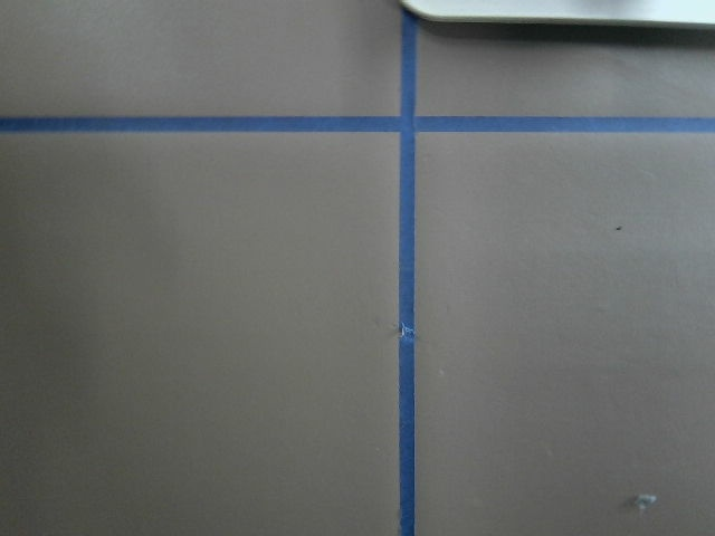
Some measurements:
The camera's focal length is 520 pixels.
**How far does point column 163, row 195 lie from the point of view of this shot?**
0.336 meters

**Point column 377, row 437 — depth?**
0.338 meters

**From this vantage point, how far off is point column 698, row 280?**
0.335 meters

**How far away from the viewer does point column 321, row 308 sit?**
0.337 meters

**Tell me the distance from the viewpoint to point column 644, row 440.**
0.337 meters

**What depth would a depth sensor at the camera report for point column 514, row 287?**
0.336 meters

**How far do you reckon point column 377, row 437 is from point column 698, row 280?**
0.231 meters

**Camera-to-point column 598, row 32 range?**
0.332 meters

